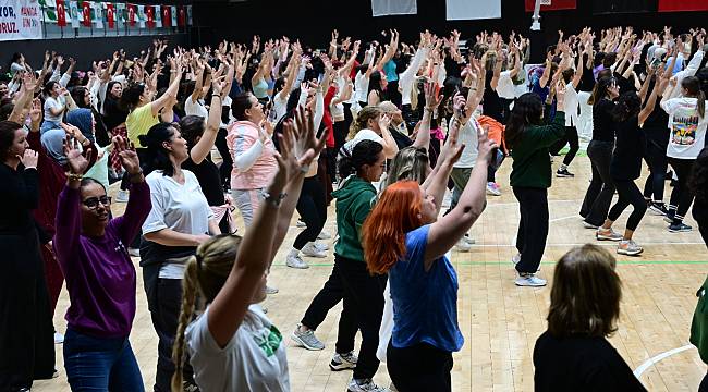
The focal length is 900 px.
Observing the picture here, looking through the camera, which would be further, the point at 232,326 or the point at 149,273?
the point at 149,273

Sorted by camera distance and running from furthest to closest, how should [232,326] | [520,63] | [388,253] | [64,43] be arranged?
[64,43], [520,63], [388,253], [232,326]

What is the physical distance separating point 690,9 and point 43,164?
2011 cm

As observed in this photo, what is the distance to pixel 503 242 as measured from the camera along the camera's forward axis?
909cm

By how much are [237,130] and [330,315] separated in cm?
159

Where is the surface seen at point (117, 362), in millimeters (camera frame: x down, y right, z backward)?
(752, -1072, -4066)

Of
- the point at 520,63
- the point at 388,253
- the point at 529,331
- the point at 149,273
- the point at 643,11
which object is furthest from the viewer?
the point at 643,11

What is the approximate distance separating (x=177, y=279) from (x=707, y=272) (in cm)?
494

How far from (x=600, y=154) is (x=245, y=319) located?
6788 mm

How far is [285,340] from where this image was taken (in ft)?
21.1

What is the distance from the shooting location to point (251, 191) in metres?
7.01

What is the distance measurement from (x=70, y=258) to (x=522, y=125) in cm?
426

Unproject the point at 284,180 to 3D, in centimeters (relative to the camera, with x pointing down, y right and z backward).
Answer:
(-4, -20, -255)

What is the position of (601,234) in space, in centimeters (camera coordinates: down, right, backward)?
(39, 247, -897)

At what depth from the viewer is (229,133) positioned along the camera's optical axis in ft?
22.6

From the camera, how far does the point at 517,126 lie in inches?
284

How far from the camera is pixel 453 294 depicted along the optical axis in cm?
378

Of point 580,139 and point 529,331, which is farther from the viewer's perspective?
point 580,139

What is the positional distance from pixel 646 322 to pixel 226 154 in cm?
614

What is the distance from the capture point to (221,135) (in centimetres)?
1140

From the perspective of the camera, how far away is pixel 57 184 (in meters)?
5.95

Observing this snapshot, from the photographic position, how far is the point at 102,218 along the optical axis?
405 centimetres

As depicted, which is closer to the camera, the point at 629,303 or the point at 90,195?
the point at 90,195
